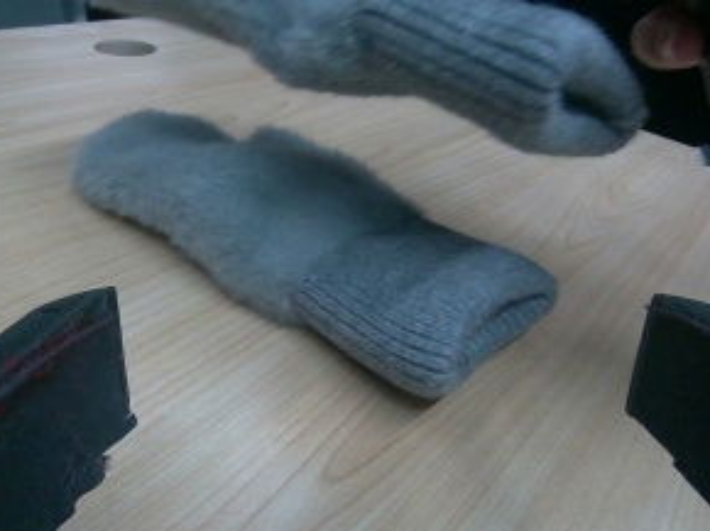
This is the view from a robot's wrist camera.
<question>If a scanner swept across the photo starting from its right edge, which would it reach first, the grey knit cuff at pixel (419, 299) or the grey fluffy mitten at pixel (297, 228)? Answer in JSON.</question>
<answer>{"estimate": "the grey knit cuff"}</answer>
<question>Pushing the grey fluffy mitten in a straight line until it touches the grey knit cuff: which way does the grey fluffy mitten travel in the camera's view, right or left? Answer in JSON.</question>
<answer>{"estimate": "right"}</answer>
